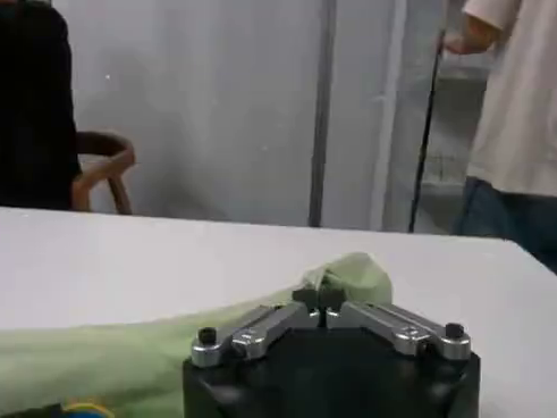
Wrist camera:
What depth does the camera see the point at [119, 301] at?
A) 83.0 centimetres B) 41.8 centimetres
B
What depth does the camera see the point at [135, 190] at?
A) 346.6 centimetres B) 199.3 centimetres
B
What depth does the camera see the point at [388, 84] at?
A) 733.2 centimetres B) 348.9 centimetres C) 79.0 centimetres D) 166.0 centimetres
D
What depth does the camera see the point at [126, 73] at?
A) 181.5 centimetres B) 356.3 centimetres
A
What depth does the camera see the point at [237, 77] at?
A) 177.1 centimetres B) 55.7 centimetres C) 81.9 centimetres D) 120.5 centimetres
A
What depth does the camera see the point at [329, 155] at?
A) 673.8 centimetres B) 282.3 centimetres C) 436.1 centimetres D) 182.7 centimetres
D
